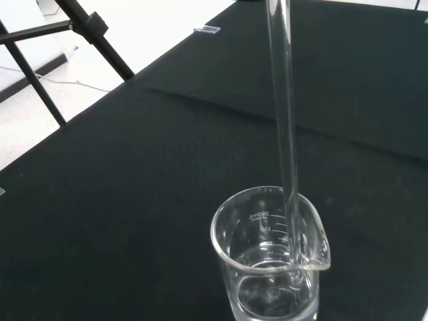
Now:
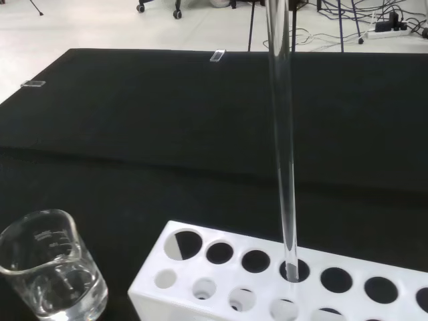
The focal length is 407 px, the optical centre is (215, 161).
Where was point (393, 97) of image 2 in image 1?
out of view
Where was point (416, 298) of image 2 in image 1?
out of view
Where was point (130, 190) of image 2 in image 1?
[332, 172]
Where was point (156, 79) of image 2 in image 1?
[351, 38]
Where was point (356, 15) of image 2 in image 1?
out of view
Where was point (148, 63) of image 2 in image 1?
[339, 18]
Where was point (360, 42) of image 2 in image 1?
out of view
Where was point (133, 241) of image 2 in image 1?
[343, 240]
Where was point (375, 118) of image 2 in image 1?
out of view
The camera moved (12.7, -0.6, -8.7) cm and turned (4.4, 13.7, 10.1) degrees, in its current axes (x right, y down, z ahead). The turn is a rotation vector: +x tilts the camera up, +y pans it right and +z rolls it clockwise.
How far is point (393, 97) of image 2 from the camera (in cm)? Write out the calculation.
Same point in image 1: out of view, so can't triangulate
Depth by eye: about 60.2 cm
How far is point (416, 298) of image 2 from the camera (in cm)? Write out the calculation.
Same point in image 1: out of view, so can't triangulate
Depth by eye: about 26.9 cm
